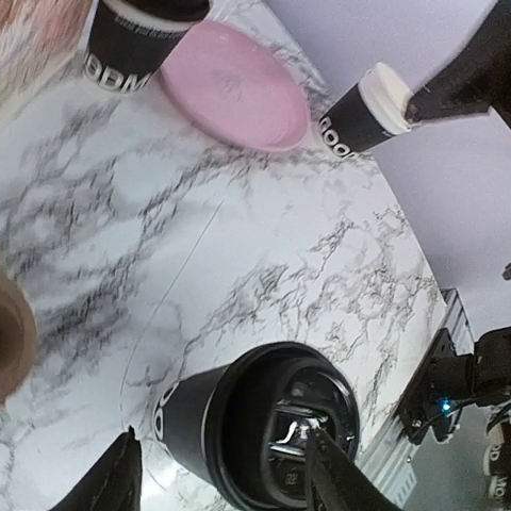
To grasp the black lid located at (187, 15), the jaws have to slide left.
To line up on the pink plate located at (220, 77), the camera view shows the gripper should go up.
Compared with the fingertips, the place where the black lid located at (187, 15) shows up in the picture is higher.
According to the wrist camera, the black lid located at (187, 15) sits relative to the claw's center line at 6 inches up.
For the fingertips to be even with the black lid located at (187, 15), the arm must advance 8 inches.
